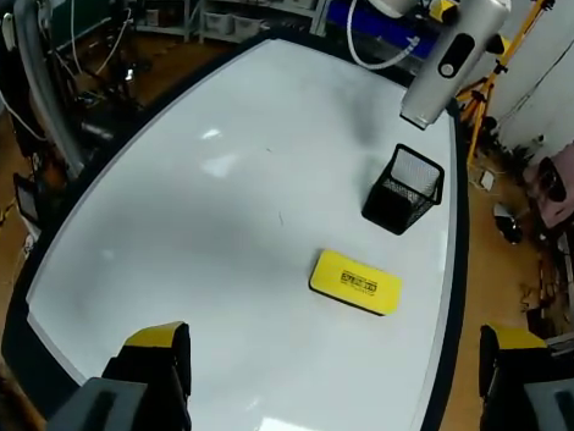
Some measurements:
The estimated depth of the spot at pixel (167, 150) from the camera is 0.39 m.
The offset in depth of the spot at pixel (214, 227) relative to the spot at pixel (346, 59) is -0.30 m.
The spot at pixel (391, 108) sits 0.53 m from the camera.
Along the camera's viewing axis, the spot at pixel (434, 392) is 0.24 m out.
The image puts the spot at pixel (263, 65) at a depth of 0.55 m.
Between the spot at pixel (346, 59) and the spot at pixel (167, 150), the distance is 0.55 m.
